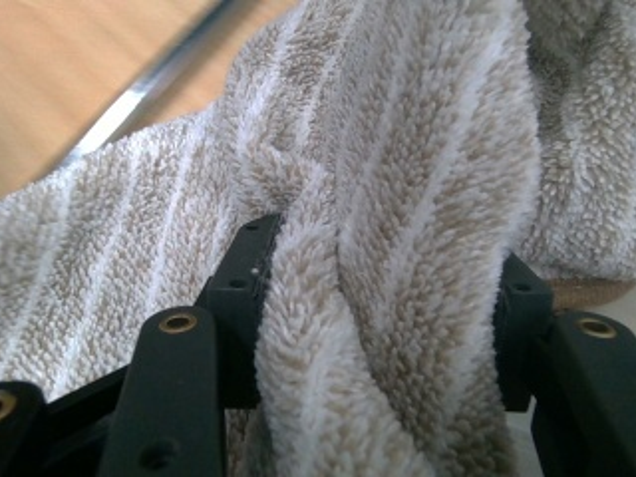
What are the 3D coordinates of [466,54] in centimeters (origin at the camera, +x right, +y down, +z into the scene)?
(2.5, -3.1, 7.1)

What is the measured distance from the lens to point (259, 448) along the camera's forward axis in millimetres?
71

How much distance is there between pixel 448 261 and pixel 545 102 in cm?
5.0

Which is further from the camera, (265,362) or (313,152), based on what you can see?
(313,152)

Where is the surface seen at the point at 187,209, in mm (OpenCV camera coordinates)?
(-32, -7, 106)

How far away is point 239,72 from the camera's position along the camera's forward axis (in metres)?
0.106

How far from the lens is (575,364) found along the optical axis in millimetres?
60

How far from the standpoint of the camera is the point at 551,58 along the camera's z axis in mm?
93

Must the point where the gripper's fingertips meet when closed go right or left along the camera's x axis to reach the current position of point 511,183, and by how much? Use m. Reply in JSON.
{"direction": "right", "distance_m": 0.021}

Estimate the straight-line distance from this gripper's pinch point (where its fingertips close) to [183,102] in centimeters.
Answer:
9.3

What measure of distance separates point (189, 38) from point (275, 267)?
0.136 metres

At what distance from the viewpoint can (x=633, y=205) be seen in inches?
3.43

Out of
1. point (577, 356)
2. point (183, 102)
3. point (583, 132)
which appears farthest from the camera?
point (183, 102)

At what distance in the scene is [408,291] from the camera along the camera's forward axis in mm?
72

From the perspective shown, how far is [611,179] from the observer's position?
8.6 centimetres

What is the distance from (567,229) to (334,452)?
6.5 cm

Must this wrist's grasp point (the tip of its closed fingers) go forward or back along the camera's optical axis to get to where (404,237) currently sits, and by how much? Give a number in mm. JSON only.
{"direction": "back", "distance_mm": 38}

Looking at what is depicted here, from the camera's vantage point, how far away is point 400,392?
0.071 meters

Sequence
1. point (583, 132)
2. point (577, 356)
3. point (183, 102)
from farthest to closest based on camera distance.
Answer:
1. point (183, 102)
2. point (583, 132)
3. point (577, 356)

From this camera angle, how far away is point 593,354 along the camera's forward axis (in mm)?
61

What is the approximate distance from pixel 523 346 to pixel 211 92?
0.448ft

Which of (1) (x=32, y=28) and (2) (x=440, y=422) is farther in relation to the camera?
(1) (x=32, y=28)

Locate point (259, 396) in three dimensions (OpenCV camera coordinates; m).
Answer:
(-0.010, 0.027, 0.074)

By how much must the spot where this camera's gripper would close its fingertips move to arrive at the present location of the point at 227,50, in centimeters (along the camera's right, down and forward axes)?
(-4.7, -8.3, 6.3)

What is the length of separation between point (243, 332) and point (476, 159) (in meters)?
0.049

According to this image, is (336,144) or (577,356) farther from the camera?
(336,144)

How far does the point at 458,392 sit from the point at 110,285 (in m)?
0.078
